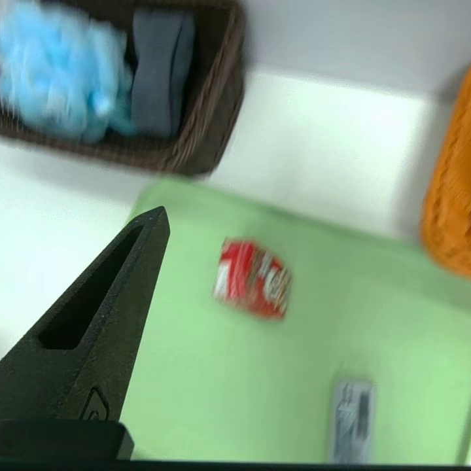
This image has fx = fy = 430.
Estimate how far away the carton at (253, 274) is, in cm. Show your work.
Physical size ≈ 5.5 cm
Endpoints: (248, 312), (258, 245)
Size in the image = sqrt((258 - 248)^2 + (312 - 245)^2) = 68 px
Depth = focal length * physical size / size in the image = 430 * 5.5 / 68 = 34.8 cm
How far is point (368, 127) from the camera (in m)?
0.462
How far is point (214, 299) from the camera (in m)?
0.426
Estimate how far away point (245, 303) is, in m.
0.333
